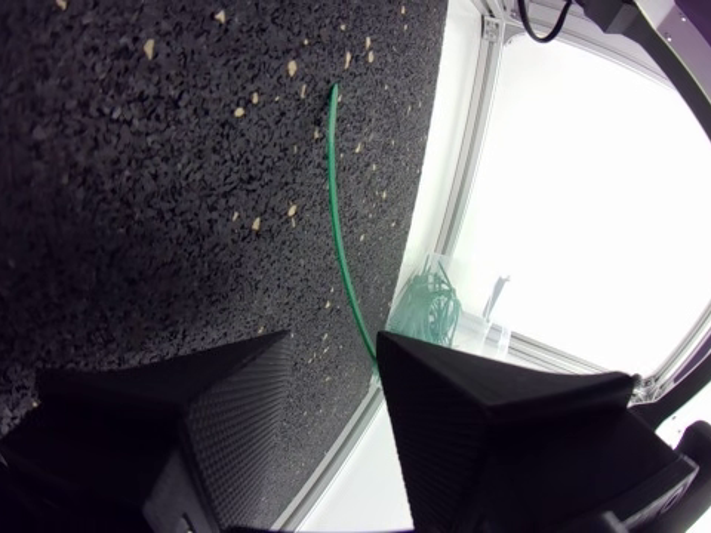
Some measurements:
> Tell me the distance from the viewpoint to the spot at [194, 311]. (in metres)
About 0.102 metres.
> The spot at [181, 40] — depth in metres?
About 0.058 metres.
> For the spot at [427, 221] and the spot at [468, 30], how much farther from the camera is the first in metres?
About 0.159 metres.
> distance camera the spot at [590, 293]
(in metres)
About 0.648 metres.
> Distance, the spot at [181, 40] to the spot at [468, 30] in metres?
About 0.455 metres.
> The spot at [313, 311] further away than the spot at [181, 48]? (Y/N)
Y.
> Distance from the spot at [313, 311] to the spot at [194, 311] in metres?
About 0.099 metres.
